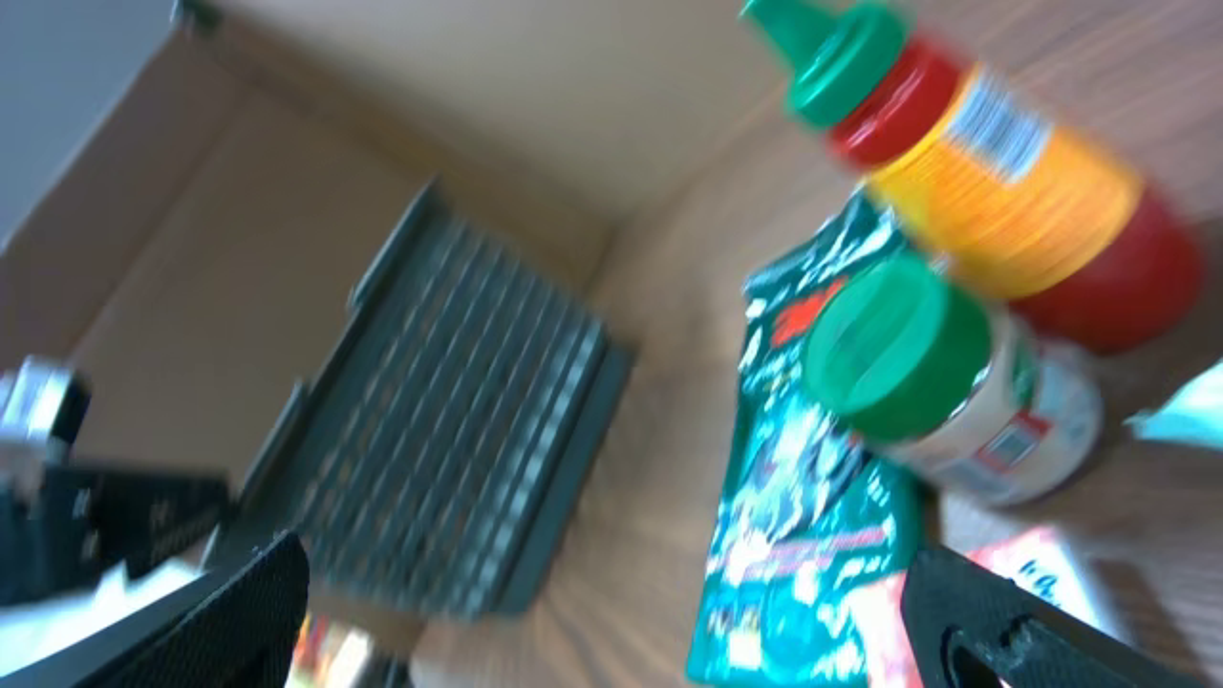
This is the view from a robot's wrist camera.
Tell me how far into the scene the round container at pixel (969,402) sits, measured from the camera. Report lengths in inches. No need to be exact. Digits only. 8
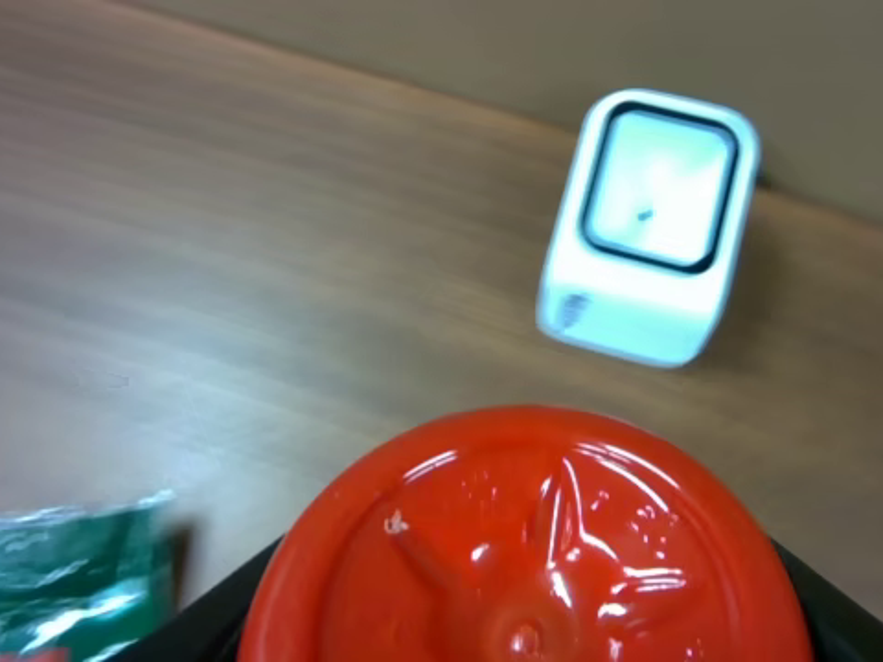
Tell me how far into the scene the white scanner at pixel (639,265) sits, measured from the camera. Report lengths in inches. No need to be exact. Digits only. 12
